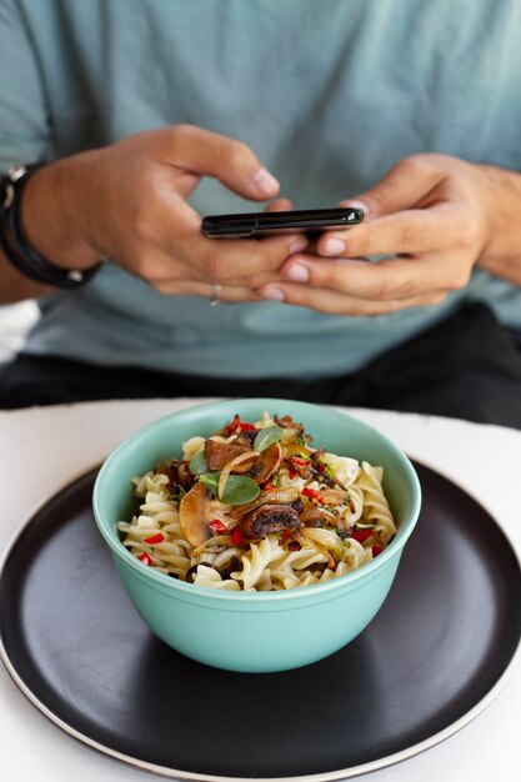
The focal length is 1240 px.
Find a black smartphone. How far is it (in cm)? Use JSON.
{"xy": [279, 222], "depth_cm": 107.3}
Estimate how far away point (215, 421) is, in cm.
116.4
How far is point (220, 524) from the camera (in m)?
1.01
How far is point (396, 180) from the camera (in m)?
1.32
